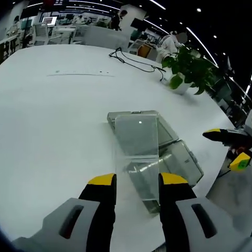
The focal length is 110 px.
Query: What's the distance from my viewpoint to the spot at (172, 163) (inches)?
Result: 10.2
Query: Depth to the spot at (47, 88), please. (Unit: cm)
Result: 27.1
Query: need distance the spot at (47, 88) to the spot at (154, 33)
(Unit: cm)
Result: 512.1
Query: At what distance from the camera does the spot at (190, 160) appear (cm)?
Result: 23.6
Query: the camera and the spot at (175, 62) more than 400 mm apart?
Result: yep
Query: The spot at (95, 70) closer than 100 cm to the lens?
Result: yep
